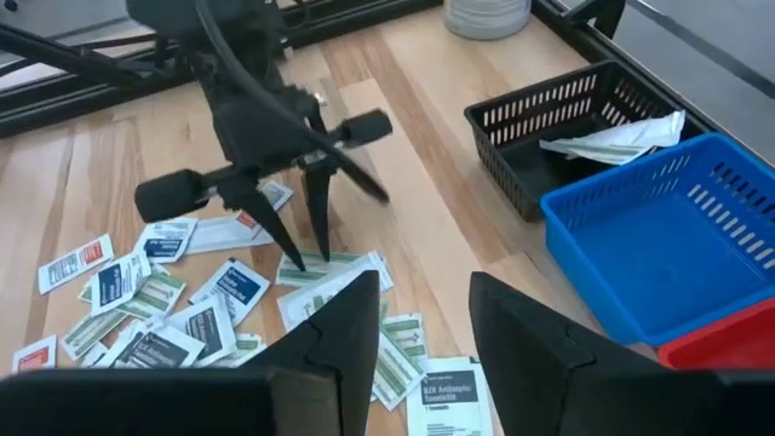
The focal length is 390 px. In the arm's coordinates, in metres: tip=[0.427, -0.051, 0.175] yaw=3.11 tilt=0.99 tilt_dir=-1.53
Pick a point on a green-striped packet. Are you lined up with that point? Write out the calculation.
Green-striped packet: at (400, 373)
Spot straight below the gripper: (434, 409)
Offset right in the image ≈ -0.023 m
Offset up in the image ≈ 0.023 m
Image right, in the arm's axes = (cos(yaw), sin(yaw)) = (cos(3.11), sin(3.11)) = (-1.000, 0.032)
Image up, in the arm's axes = (-sin(yaw), cos(yaw)) = (-0.032, -1.000)
Move = offset right × image right + offset up × image up = -0.023 × (-1.000, 0.032) + 0.023 × (-0.032, -1.000) = (0.022, -0.024) m
Target = tip + move = (0.427, -0.051) + (0.022, -0.024) = (0.449, -0.075) m
Distance to move = √(0.022² + (-0.024)²) = 0.033 m
Lined up (within 0.02 m)? 0.033 ≥ 0.02, so no
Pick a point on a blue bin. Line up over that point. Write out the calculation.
Blue bin: at (660, 229)
Spot straight below the gripper: (434, 409)
Offset right in the image ≈ 0.187 m
Offset up in the image ≈ 0.127 m
Image right, in the arm's axes = (cos(yaw), sin(yaw)) = (cos(3.11), sin(3.11)) = (-1.000, 0.032)
Image up, in the arm's axes = (-sin(yaw), cos(yaw)) = (-0.032, -1.000)
Move = offset right × image right + offset up × image up = 0.187 × (-1.000, 0.032) + 0.127 × (-0.032, -1.000) = (-0.191, -0.121) m
Target = tip + move = (0.427, -0.051) + (-0.191, -0.121) = (0.236, -0.172) m
Distance to move = √((-0.191)² + (-0.121)²) = 0.226 m
Lined up to begin with (within 0.02 m)? 0.226 ≥ 0.02, so no
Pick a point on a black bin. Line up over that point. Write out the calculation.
Black bin: at (596, 98)
Spot straight below the gripper: (434, 409)
Offset right in the image ≈ 0.171 m
Offset up in the image ≈ 0.263 m
Image right, in the arm's axes = (cos(yaw), sin(yaw)) = (cos(3.11), sin(3.11)) = (-1.000, 0.032)
Image up, in the arm's axes = (-sin(yaw), cos(yaw)) = (-0.032, -1.000)
Move = offset right × image right + offset up × image up = 0.171 × (-1.000, 0.032) + 0.263 × (-0.032, -1.000) = (-0.179, -0.258) m
Target = tip + move = (0.427, -0.051) + (-0.179, -0.258) = (0.248, -0.309) m
Distance to move = √((-0.179)² + (-0.258)²) = 0.314 m
Lined up to begin with (within 0.02 m)? 0.314 ≥ 0.02, so no
